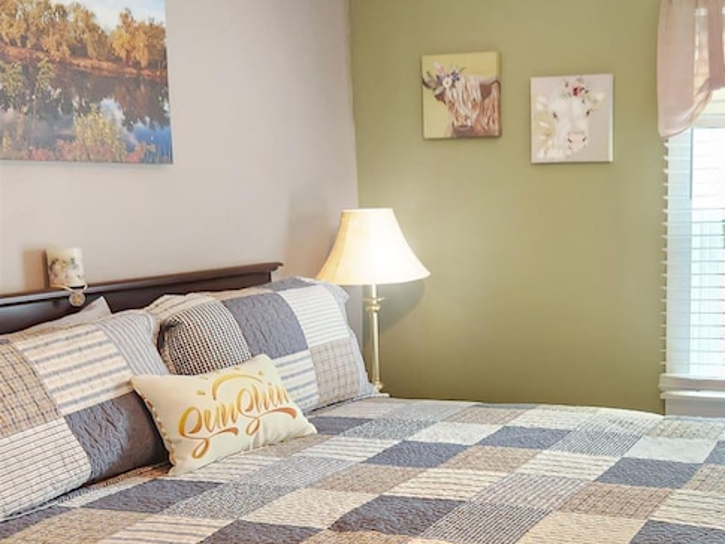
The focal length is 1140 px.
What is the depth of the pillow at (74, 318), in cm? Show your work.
Edge pixels: (24, 333), (108, 303)
True span ~ 23.8 cm
Apparent span = sqrt((108 - 24)**2 + (333 - 303)**2) = 89 px
Distance = focal length * true span / apparent span = 1140 * 23.8 / 89 = 304.9 cm
